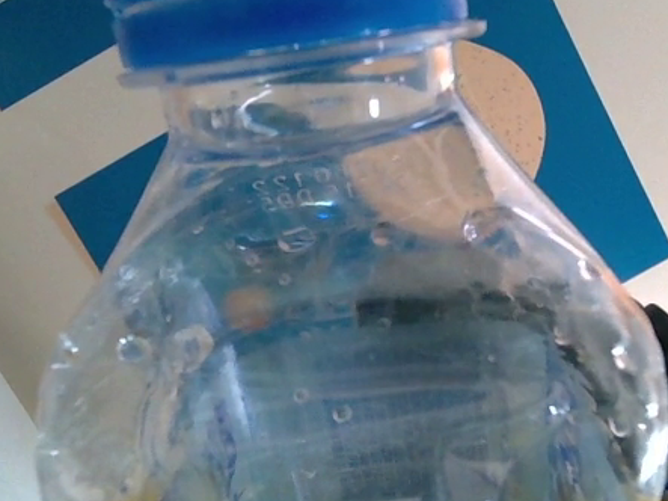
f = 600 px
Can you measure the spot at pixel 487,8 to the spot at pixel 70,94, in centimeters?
Approximately 48.4 cm.
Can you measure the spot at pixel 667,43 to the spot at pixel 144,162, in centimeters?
Approximately 61.7 cm.
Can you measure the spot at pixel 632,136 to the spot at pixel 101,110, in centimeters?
Approximately 61.3 cm.
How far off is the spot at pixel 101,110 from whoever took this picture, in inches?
Approximately 28.1 in.
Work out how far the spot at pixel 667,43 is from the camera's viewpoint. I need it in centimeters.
Approximately 65.9 cm.
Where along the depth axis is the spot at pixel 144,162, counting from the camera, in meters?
Approximately 0.714 m.
